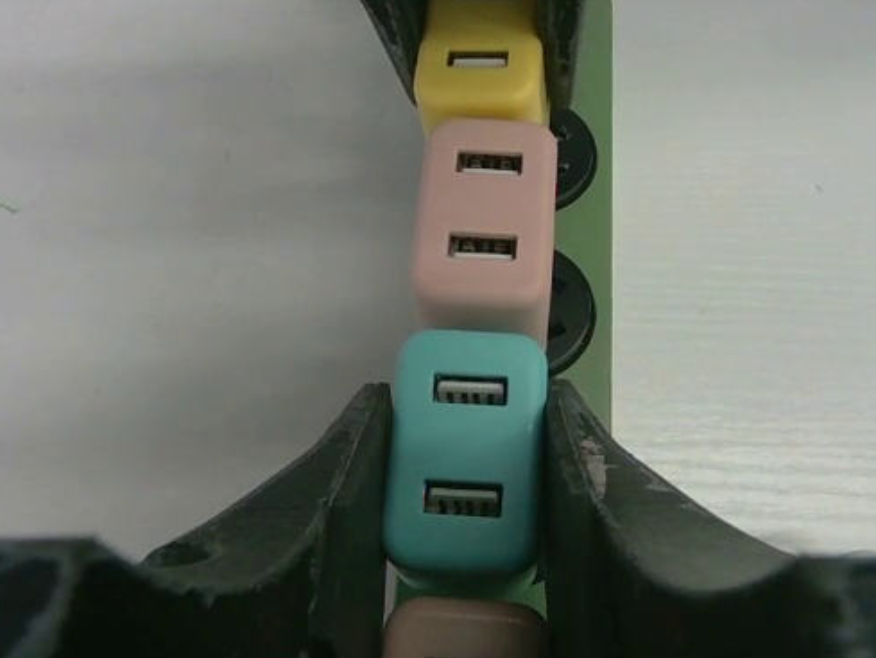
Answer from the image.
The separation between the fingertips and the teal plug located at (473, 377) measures 2.1 cm.
